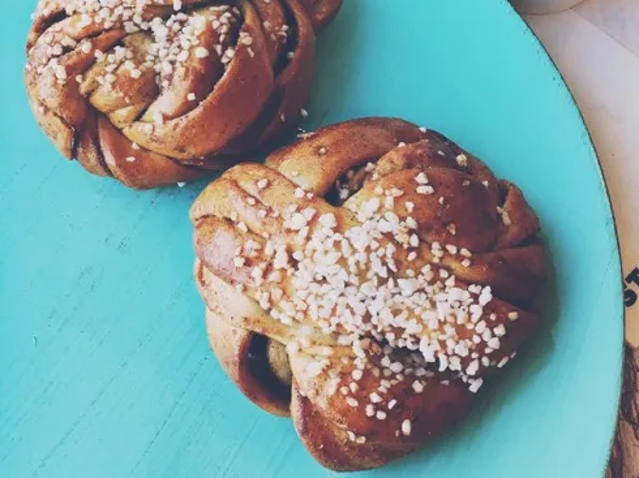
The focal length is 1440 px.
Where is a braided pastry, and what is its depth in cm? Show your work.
Location: (365, 285)
Endpoints: (204, 296), (545, 270)
Span in pixels = sqrt((545 - 204)**2 + (296 - 270)**2) = 342 px
Real span ~ 10.5 cm
Depth = focal length * real span / span in pixels = 1440 * 10.5 / 342 = 44.2 cm
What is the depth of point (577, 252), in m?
0.473
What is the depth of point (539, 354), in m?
0.460
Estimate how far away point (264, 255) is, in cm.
44.0
